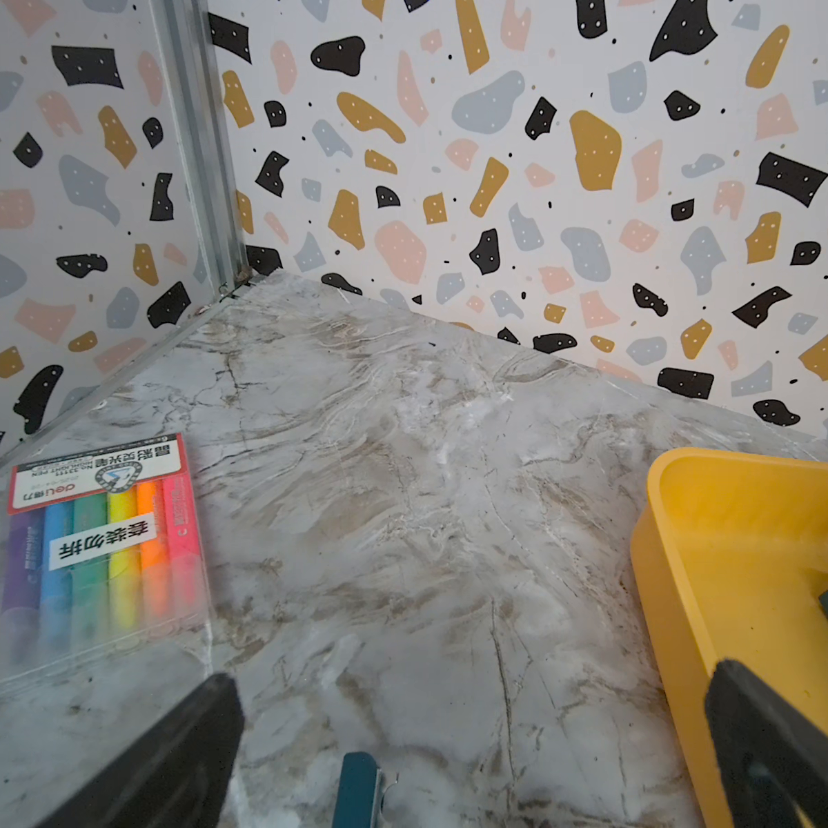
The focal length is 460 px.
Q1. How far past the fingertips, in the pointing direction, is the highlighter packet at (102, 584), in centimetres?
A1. Approximately 12.3 cm.

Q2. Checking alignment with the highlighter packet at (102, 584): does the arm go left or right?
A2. Left.

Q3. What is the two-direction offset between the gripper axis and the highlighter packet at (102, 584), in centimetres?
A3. Left by 19.2 cm, then down by 9.1 cm.

